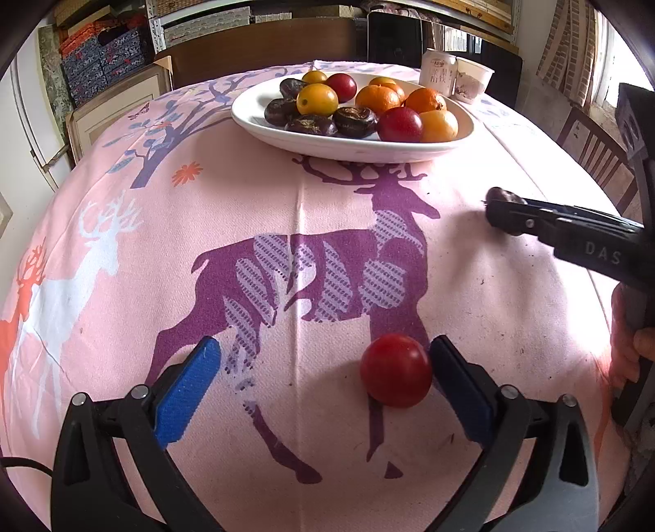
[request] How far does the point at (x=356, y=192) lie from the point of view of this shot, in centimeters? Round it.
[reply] 17 cm.
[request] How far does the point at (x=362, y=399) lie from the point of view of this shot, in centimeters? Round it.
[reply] 10 cm.
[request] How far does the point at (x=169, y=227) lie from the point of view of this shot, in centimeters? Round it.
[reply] 16 cm.
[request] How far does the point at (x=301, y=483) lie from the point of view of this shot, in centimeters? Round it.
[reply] 8 cm.
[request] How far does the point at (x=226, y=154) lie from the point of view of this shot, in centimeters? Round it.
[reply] 20 cm.
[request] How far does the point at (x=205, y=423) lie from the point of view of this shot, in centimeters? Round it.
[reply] 9 cm.
